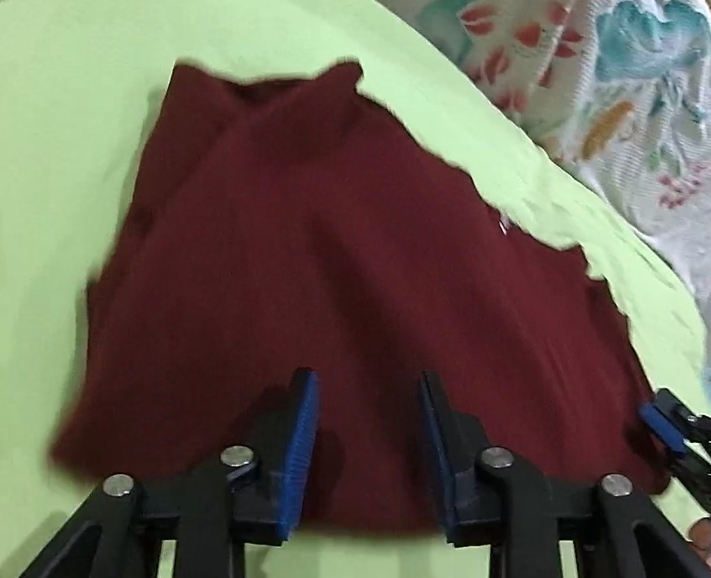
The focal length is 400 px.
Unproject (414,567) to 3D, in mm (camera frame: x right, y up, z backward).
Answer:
(26, -128, -153)

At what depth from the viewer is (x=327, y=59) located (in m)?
0.291

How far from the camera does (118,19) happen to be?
0.622ft

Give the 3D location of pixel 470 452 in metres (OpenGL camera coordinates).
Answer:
(0.025, -0.036, -0.082)

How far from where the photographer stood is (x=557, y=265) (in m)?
0.351

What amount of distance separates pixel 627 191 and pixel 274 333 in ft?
2.198

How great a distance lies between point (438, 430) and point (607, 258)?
0.498 meters

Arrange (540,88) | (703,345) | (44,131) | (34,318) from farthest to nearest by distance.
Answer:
(703,345), (540,88), (44,131), (34,318)

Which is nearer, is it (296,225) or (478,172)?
(296,225)

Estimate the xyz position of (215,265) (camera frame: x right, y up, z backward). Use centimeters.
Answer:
(-5.3, 0.9, -14.7)

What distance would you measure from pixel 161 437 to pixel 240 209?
0.312 feet

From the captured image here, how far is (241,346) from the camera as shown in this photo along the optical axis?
140 millimetres

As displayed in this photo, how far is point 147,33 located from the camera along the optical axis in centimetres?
19.9

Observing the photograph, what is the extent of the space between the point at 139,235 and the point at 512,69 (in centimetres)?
47.7

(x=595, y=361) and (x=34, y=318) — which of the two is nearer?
(x=34, y=318)

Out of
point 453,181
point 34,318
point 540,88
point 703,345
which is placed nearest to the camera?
point 34,318

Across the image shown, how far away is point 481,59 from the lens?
0.429 m

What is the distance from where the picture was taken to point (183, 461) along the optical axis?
0.115 m

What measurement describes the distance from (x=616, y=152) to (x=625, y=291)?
227mm

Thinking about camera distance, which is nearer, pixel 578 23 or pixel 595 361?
pixel 595 361

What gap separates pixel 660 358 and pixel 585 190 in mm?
281

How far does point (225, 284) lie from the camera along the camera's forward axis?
0.479 ft

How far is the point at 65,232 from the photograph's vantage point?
0.134m
